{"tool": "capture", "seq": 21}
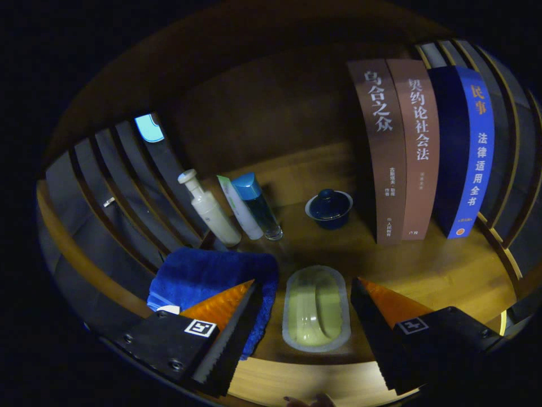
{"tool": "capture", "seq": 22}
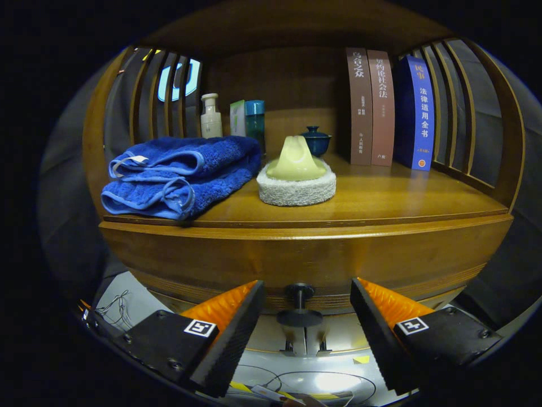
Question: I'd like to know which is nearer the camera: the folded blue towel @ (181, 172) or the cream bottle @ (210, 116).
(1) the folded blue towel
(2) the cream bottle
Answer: (1)

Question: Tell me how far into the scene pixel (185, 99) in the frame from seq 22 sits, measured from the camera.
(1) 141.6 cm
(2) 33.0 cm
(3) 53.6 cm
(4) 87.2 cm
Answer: (2)

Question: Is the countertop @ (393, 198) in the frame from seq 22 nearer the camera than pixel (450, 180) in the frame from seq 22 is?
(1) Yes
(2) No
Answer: (1)

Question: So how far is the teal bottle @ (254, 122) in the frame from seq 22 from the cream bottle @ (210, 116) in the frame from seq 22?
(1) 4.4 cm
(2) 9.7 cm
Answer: (2)

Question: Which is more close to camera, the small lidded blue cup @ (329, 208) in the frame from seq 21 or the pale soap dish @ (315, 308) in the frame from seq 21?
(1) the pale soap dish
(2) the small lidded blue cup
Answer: (1)

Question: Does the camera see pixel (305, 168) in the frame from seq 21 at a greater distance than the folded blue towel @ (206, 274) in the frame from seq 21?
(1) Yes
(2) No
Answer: (1)

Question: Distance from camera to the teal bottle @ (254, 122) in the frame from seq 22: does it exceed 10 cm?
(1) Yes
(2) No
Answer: (1)

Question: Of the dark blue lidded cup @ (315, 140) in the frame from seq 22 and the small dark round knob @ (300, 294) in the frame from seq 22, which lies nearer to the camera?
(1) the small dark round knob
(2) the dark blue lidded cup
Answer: (1)

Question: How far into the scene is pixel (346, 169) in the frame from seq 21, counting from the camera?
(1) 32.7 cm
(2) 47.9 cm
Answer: (1)

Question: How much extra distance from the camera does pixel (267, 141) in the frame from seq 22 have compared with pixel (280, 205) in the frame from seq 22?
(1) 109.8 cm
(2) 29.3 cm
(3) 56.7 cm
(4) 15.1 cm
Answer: (2)

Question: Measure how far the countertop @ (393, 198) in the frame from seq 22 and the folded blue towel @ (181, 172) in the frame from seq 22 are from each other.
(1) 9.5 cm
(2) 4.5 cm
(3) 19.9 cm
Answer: (3)

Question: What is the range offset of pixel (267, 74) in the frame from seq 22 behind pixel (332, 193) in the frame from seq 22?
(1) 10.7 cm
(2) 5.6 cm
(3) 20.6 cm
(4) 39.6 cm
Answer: (3)

